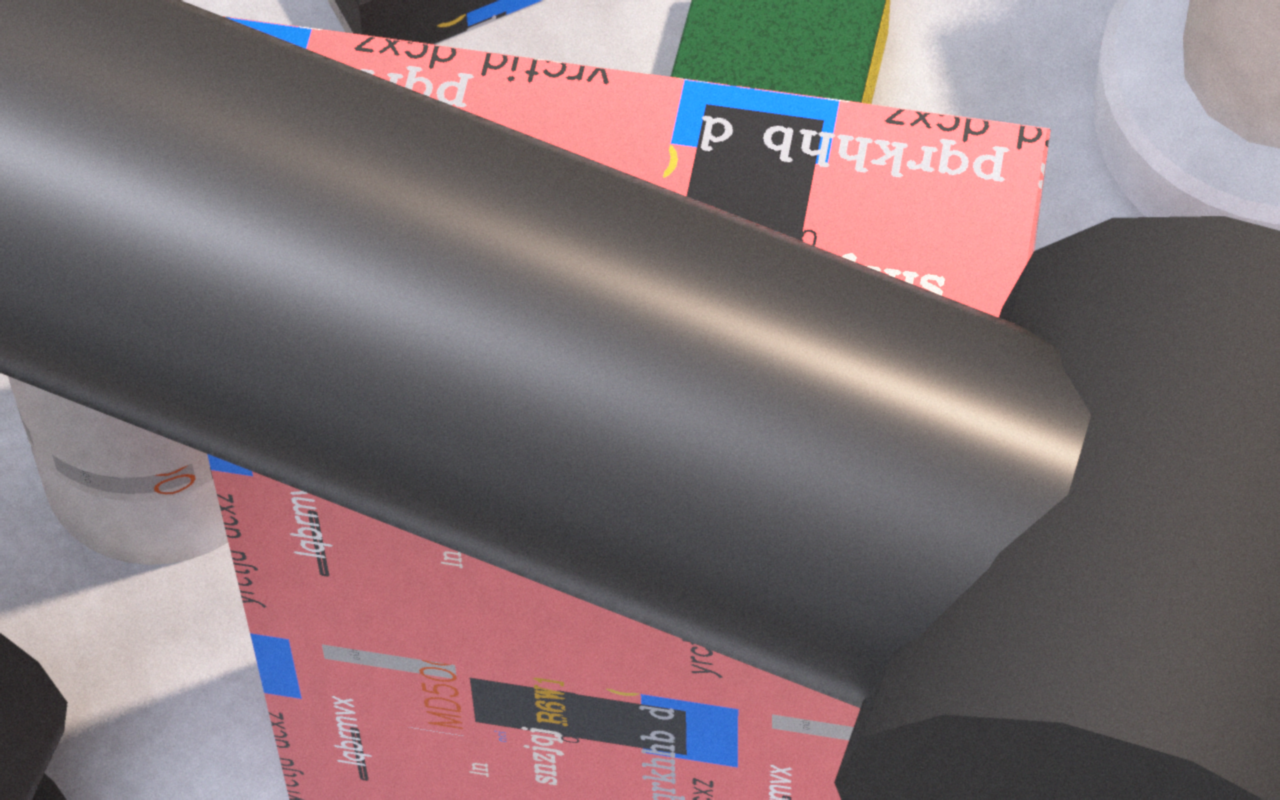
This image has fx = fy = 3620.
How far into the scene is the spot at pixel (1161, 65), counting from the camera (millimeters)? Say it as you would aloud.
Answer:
one thousand one hundred eighty millimetres
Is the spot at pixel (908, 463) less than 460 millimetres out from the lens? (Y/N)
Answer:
N
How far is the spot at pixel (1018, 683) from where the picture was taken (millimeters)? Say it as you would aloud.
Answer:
five hundred ninety-one millimetres
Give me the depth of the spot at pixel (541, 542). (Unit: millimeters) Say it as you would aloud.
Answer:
six hundred twenty-five millimetres
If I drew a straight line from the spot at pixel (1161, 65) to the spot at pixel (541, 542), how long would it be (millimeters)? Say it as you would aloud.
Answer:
six hundred one millimetres
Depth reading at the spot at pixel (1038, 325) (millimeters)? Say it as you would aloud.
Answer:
six hundred forty-four millimetres
